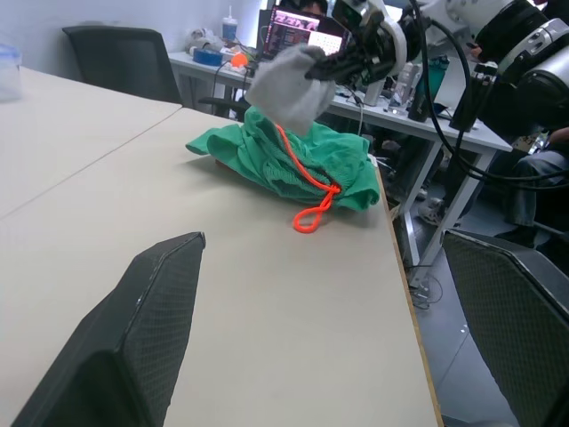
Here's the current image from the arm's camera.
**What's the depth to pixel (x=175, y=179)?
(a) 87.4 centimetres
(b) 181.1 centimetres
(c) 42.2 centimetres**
c

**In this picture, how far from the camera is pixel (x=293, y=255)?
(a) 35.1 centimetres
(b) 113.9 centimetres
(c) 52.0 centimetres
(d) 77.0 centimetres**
a

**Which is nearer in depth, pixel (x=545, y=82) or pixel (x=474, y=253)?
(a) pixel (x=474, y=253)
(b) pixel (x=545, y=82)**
a

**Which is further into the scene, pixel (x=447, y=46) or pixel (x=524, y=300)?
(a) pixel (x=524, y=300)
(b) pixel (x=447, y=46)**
b

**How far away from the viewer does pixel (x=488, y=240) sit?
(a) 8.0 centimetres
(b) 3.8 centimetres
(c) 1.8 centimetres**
a

